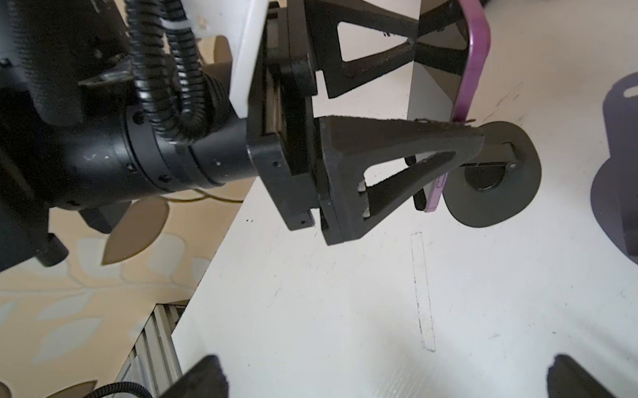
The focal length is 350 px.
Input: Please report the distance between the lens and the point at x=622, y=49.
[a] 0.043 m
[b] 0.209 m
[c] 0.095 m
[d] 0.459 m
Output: b
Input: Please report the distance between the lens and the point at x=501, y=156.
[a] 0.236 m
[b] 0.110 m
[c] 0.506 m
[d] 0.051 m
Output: a
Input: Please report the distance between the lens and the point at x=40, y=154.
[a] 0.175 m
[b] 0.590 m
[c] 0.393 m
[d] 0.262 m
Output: a
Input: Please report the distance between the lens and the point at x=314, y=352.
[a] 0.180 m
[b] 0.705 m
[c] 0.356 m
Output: c
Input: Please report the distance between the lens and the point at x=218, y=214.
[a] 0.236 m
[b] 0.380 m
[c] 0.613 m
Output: c
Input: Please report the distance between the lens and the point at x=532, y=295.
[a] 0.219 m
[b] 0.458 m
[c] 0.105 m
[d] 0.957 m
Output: a
